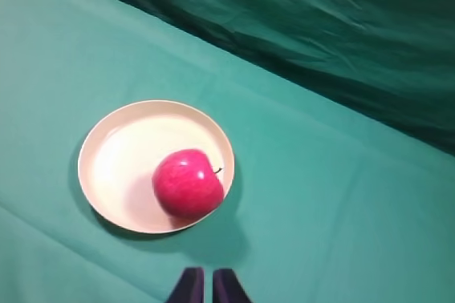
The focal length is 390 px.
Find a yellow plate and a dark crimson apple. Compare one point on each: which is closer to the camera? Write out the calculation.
Yellow plate: pixel (114, 147), depth: about 49.5 cm
Dark crimson apple: pixel (188, 183), depth: about 40.3 cm
Compare the depths: 40.3 < 49.5
Closer: dark crimson apple
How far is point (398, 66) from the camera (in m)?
0.509
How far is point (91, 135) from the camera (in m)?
0.483
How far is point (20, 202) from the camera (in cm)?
45.9
